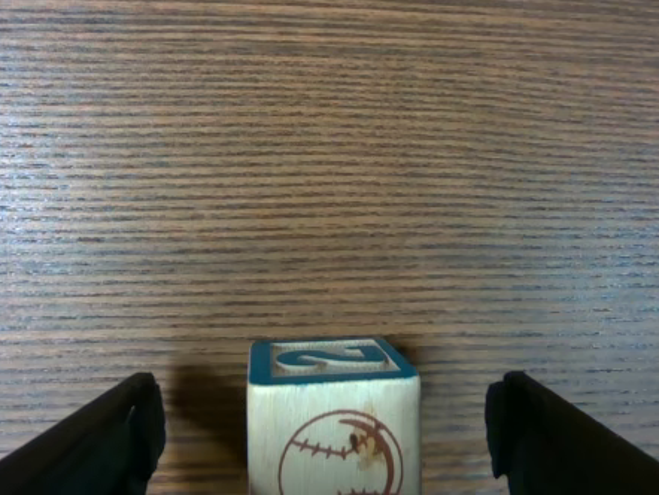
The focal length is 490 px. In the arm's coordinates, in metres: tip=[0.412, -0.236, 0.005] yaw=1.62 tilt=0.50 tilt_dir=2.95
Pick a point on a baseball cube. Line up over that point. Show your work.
Baseball cube: pixel (334, 388)
Spot straight below the gripper: (328, 399)
Offset right in the picture ≈ -0.002 m
Offset up in the picture ≈ 0.007 m
Picture right, in the arm's axes = (cos(yaw), sin(yaw)) = (cos(1.62), sin(1.62)) = (-0.049, 0.999)
Picture up, in the arm's axes = (-sin(yaw), cos(yaw)) = (-0.999, -0.049)
Move = offset right × picture right + offset up × picture up = -0.002 × (-0.049, 0.999) + 0.007 × (-0.999, -0.049) = (-0.007, -0.002) m
New position = tip + move = (0.412, -0.236) + (-0.007, -0.002) = (0.405, -0.238) m
Length of the move = √((-0.007)² + (-0.002)²) = 0.007 m
Already lined up (within 0.02 m)? 0.007 < 0.02, so yes
